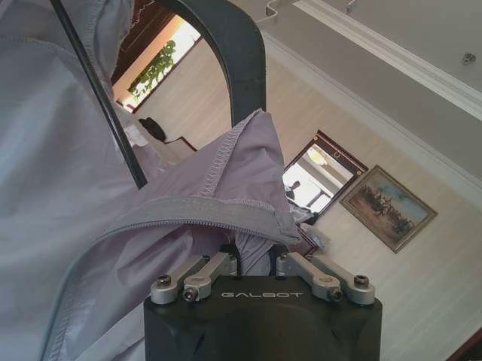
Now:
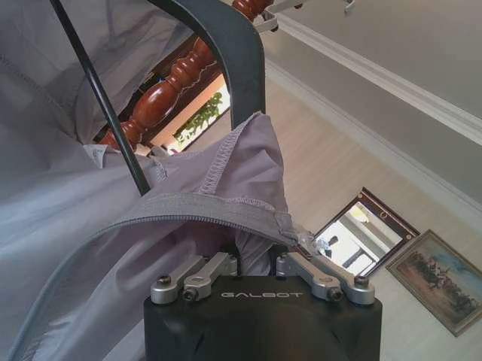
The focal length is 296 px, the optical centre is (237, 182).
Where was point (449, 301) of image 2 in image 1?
[391, 225]
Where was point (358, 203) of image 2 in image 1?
[315, 146]
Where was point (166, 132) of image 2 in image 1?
[119, 87]
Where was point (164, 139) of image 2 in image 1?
[119, 94]
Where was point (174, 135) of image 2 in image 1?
[129, 90]
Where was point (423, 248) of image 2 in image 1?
[371, 182]
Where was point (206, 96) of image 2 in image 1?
[159, 45]
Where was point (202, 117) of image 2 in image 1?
[156, 69]
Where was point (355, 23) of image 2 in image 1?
out of view
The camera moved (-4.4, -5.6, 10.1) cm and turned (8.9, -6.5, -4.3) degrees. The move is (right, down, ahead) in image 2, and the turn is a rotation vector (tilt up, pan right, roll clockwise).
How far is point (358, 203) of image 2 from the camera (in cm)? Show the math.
In image 1: (315, 146)
Lens distortion: small
Corrected for the turn = (315, 146) rotated by (-8.9, 6.5, 4.3) degrees = (353, 199)
Parallax in x = 353 - 358 = -5 px, too small to triangulate
Depth by eye ~ 342.1 cm
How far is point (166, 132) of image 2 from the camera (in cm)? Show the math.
In image 1: (119, 87)
Lens distortion: small
Corrected for the turn = (119, 87) rotated by (-8.9, 6.5, 4.3) degrees = (165, 131)
Parallax in x = 165 - 166 = -1 px, too small to triangulate
Depth by eye ~ 568.4 cm
